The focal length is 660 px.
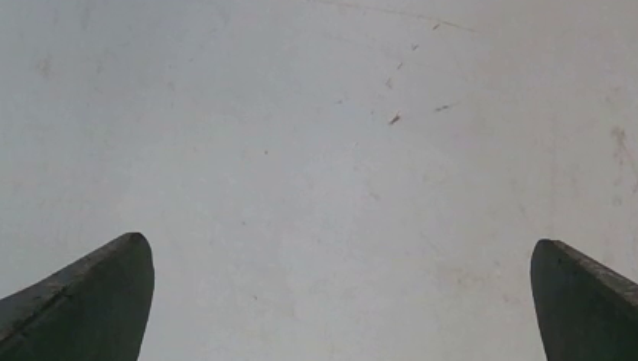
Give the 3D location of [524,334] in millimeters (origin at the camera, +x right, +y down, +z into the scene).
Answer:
(116, 87, 367)

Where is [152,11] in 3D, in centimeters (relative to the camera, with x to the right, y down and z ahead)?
(-8.1, -8.3, 32.5)

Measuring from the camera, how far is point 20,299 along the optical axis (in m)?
0.11

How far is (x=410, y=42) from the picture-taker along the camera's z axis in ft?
1.20

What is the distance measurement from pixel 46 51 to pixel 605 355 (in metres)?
0.28

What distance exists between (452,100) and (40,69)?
213 mm

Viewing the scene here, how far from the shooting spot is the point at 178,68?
0.33 meters

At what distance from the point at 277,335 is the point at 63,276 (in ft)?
0.71

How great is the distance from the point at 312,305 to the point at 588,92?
8.48 inches

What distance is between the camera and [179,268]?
316 millimetres

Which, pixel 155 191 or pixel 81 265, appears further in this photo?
pixel 155 191

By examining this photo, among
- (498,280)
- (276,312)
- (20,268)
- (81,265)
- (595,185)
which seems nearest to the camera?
(81,265)

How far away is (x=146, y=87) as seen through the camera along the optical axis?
32.0 cm

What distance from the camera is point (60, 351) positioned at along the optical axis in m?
0.10

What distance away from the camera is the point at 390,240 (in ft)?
1.15

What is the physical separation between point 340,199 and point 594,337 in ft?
0.78

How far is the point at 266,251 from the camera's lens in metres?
0.33

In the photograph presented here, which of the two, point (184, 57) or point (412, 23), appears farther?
point (412, 23)

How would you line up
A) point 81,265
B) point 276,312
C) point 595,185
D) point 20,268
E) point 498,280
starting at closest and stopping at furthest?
point 81,265 → point 20,268 → point 276,312 → point 498,280 → point 595,185

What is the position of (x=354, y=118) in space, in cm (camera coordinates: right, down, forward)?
(1.9, -3.3, 35.0)

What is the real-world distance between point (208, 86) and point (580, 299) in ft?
0.81

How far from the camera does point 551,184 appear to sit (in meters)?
0.38

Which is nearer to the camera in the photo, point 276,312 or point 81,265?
point 81,265
